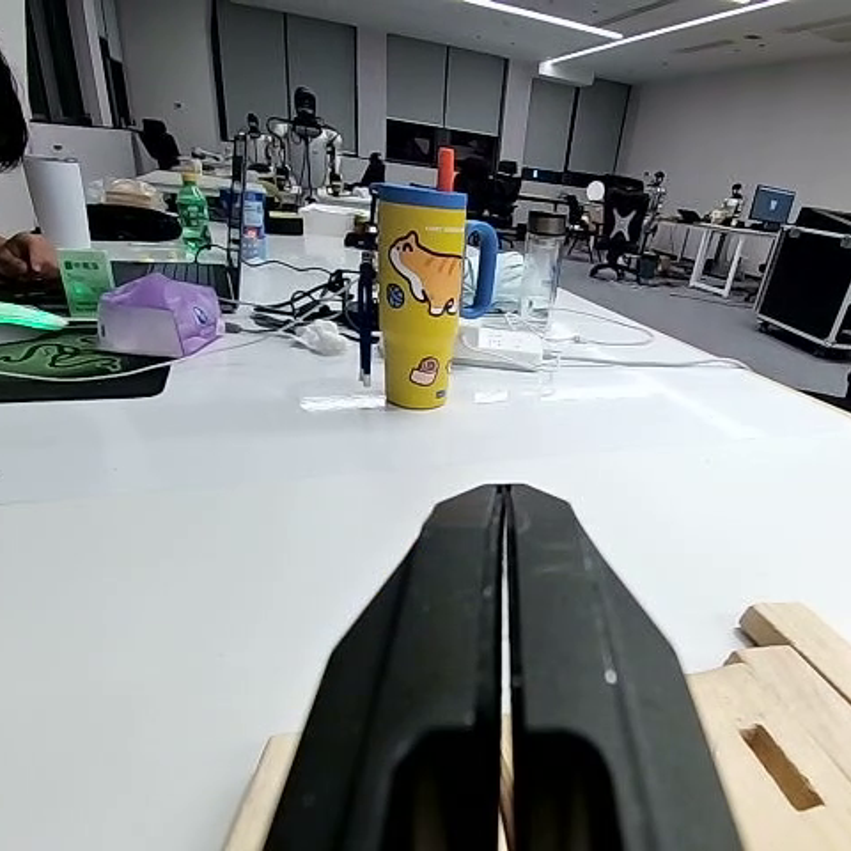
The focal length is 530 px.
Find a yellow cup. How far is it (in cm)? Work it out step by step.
Location: (424, 226)
Edges: (437, 192), (437, 406)
Size in pixels = 406 − 192 = 214 px
Actual size ≈ 20.2 cm
Distance = focal length × actual size / size in pixels = 530 × 20.2 / 214 = 50.0 cm
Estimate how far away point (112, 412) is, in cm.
48.7
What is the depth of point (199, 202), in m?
1.167
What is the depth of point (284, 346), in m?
0.701
